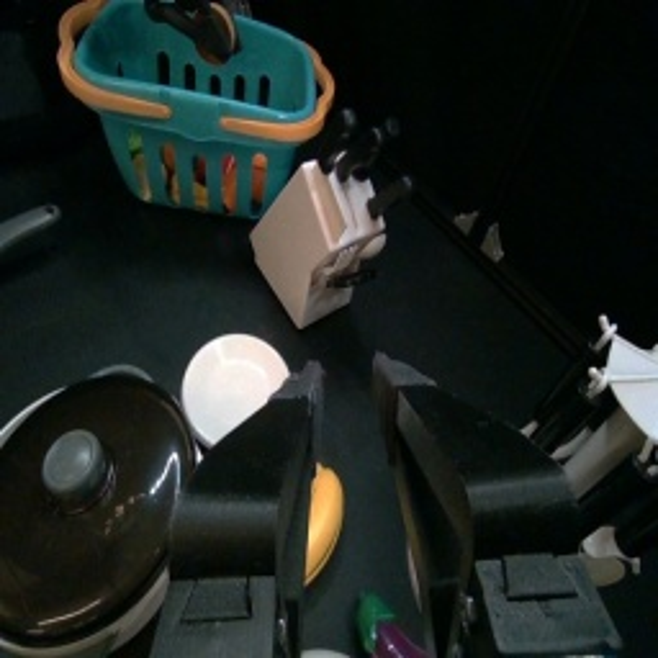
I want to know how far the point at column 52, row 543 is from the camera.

Looks like 19.5 cm.

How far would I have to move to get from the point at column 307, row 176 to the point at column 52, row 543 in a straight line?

Somewhere around 28.1 cm.

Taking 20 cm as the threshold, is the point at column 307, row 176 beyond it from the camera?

Yes

